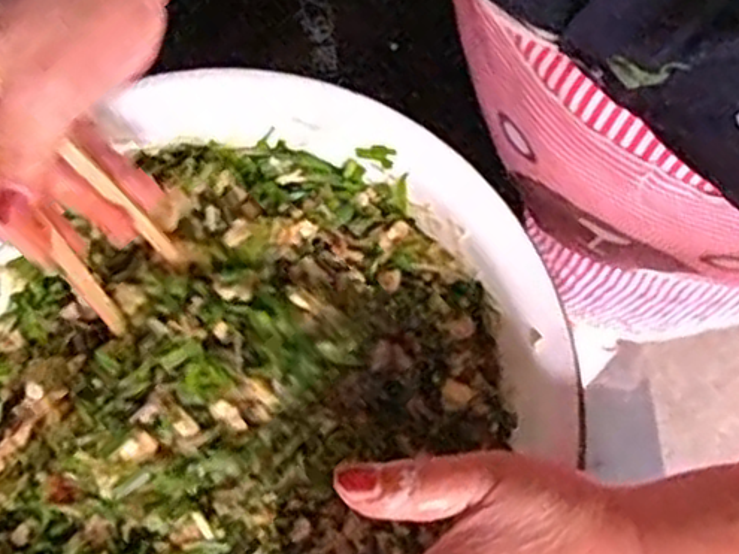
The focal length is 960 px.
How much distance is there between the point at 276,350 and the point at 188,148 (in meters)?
0.106

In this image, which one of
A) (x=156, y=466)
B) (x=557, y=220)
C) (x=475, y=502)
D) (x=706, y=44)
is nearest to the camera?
(x=706, y=44)

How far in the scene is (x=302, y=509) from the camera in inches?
16.72

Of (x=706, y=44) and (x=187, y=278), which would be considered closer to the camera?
(x=706, y=44)

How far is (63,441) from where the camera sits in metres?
0.417

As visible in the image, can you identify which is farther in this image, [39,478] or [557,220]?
[557,220]

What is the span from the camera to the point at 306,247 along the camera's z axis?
429mm

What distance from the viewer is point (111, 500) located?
40.4 cm

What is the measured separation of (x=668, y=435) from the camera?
123.9cm

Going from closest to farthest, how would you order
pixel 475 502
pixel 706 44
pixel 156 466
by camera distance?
pixel 706 44 → pixel 475 502 → pixel 156 466

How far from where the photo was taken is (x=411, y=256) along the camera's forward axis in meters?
0.428

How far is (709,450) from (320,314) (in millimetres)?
958

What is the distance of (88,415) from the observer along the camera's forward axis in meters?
0.409

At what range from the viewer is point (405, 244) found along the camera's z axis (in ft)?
1.412

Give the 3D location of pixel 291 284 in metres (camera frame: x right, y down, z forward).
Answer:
(-0.034, 0.003, 0.415)

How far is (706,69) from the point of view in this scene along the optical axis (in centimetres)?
22.9

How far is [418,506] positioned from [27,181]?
0.180 metres

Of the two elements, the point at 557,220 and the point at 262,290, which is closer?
the point at 262,290

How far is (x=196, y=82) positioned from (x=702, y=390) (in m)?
0.996

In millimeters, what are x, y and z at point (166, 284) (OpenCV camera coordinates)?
(-87, 3, 412)

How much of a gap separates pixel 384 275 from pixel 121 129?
0.134 metres

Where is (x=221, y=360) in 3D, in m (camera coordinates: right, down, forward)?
(-0.062, 0.034, 0.404)
